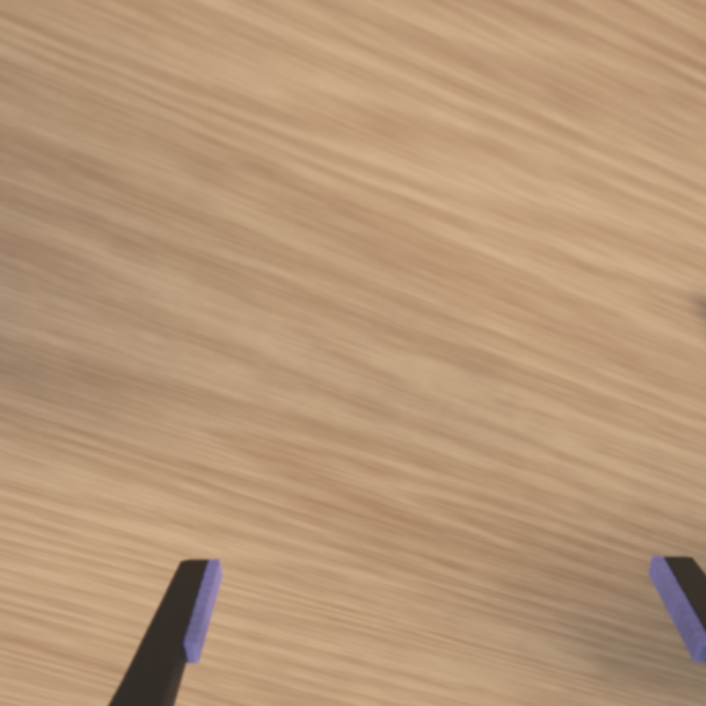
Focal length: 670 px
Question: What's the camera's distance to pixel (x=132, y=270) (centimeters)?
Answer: 12.0 cm.

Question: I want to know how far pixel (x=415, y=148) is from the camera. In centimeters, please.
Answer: Roughly 11.0 cm.

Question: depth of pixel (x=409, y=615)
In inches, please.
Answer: Close to 6.3 in.

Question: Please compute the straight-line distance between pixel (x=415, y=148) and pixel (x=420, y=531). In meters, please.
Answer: Somewhere around 0.083 m.

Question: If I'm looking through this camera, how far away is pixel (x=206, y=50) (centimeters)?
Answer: About 10.4 cm.

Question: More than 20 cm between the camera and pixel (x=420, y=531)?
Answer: no

